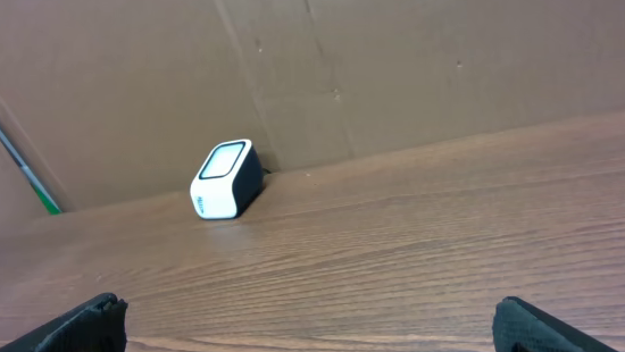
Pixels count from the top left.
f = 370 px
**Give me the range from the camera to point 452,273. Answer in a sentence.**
In camera coordinates, point 452,273 has a depth of 34.0 cm.

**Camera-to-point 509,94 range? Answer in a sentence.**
Point 509,94 appears at a camera distance of 54.0 cm.

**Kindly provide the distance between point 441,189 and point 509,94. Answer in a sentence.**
A straight line from point 441,189 to point 509,94 would be 19.7 cm long.

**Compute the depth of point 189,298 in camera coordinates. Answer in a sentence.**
From the lens, point 189,298 is about 44.1 cm away.

